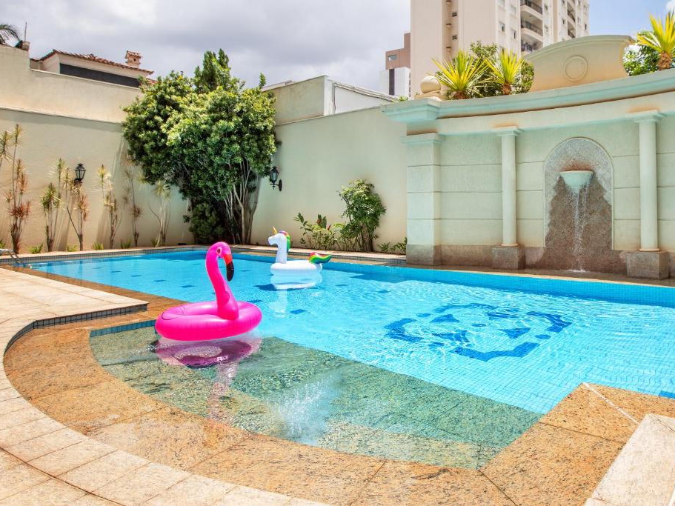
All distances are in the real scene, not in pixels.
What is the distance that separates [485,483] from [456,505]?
25cm

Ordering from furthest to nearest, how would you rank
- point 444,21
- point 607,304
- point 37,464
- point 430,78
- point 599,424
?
point 444,21, point 430,78, point 607,304, point 599,424, point 37,464

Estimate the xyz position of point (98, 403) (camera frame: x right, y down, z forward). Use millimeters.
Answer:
(-1541, 970, 3172)

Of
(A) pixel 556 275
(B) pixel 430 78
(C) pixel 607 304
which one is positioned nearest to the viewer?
(C) pixel 607 304

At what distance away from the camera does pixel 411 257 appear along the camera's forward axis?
1087 centimetres

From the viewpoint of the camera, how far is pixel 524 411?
342 cm

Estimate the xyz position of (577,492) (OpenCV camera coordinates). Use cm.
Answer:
(101, 101, 201)

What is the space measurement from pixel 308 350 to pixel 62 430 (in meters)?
2.58

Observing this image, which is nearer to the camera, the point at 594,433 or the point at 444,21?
the point at 594,433

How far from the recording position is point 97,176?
15268mm

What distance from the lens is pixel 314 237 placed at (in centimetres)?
1462

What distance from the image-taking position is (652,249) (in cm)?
811

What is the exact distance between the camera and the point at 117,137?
1574 cm

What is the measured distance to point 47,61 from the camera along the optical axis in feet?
72.9

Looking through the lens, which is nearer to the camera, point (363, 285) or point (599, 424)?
point (599, 424)

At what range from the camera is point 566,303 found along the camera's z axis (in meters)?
7.16

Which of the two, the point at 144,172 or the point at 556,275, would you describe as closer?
the point at 556,275

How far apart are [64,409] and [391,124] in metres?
11.2

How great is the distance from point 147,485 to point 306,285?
7194 mm

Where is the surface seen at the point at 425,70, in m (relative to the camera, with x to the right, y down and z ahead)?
(6.66, -13.73, 36.28)

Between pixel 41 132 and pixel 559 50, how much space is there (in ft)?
45.1

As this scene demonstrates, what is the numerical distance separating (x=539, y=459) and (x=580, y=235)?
793 centimetres

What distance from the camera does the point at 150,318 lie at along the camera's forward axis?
5633mm
